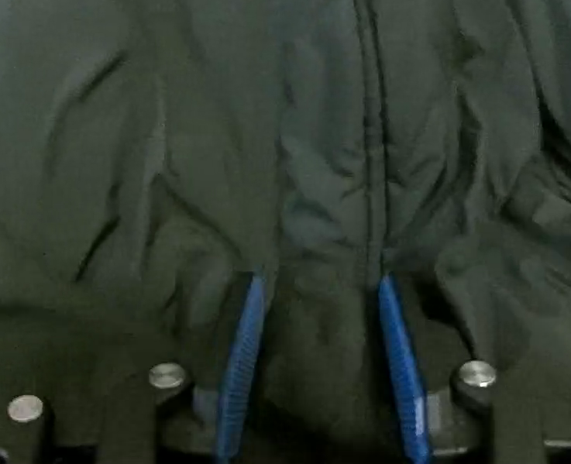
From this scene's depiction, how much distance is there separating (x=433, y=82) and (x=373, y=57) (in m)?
0.019

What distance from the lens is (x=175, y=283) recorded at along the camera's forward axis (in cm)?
11.9

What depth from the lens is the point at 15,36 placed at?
0.124m

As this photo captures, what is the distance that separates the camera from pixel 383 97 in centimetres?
12.6

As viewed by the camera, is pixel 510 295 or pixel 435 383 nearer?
pixel 435 383

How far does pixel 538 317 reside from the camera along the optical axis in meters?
0.112

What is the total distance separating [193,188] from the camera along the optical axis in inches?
4.94

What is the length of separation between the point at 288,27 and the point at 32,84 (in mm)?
79

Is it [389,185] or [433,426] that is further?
[389,185]

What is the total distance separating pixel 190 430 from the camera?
2.70 inches

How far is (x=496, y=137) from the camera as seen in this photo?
0.133 meters

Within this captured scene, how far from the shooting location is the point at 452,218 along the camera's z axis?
0.423ft

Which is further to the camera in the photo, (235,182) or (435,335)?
(235,182)

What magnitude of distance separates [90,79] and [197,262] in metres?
0.062

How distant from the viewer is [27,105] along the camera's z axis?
0.400 ft

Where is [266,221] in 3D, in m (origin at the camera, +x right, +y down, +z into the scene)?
(-0.005, -0.003, 0.125)

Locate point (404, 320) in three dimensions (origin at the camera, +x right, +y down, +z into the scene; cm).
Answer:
(2.3, 1.8, 9.2)

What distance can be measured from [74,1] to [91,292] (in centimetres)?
8.9

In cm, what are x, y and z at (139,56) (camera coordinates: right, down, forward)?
(-4.4, -5.1, 13.0)

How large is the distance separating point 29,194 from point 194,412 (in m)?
0.083

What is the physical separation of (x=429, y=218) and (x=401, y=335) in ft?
0.166
